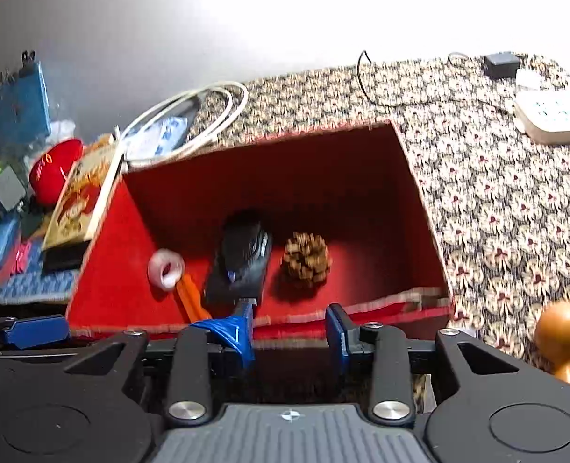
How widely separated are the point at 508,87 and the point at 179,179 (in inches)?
21.56

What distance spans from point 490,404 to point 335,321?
2.51 inches

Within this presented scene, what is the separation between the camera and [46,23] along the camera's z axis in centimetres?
52.7

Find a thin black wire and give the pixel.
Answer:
[359, 73]

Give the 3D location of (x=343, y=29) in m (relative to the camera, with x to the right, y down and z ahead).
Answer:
(0.107, -0.374, 0.562)

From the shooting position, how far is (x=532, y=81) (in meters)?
0.43

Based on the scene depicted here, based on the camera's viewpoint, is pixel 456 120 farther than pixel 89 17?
No

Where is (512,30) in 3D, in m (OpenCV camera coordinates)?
(0.448, -0.395, 0.491)

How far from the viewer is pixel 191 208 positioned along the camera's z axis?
381mm

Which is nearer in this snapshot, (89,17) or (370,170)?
(370,170)

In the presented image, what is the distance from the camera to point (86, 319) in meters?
0.26

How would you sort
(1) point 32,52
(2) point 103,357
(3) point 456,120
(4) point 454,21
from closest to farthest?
(2) point 103,357, (3) point 456,120, (4) point 454,21, (1) point 32,52

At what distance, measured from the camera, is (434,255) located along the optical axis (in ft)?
0.68

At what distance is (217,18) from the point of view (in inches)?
22.02

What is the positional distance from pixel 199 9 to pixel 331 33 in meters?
0.26

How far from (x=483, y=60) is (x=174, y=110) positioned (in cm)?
65.8

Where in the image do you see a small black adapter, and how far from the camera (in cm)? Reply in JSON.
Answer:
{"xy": [500, 65], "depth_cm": 46.9}

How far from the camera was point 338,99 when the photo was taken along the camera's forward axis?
1.798ft

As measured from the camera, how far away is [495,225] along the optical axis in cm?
33.5

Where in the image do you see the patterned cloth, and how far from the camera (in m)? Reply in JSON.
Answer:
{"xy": [527, 209], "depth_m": 0.335}
